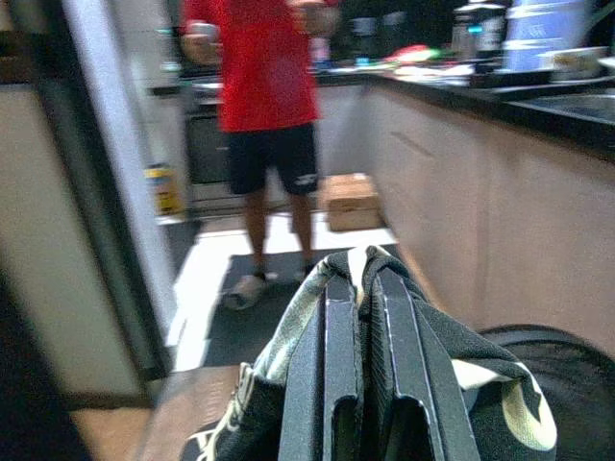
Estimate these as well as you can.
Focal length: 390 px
(1) How far does the camera sit from point column 127, row 235 in centimeters? Tell me briefly.
Solution: The depth is 103.4 cm.
(2) Which one's nearer, point column 93, row 227 or point column 312, row 392? Tell me briefly.
Solution: Point column 312, row 392 sits closer.
(3) Range to point column 159, row 314 in centimeters? Tell me briefly.
Solution: 117.4 cm, roughly.
(4) From where the camera sits, does point column 376, row 384 lie nearer than point column 169, row 322? Reply YES or NO.
Solution: YES
(5) How far from the camera would you say point column 62, row 23 is in centimeters? Tell me briefly.
Solution: That's 86.3 cm.
